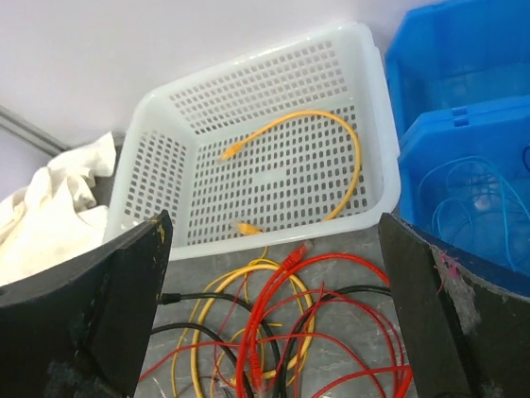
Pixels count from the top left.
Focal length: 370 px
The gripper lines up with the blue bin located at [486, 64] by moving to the right.
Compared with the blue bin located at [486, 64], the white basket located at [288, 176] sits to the left in the photo.
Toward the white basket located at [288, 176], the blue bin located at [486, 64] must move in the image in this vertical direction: down.
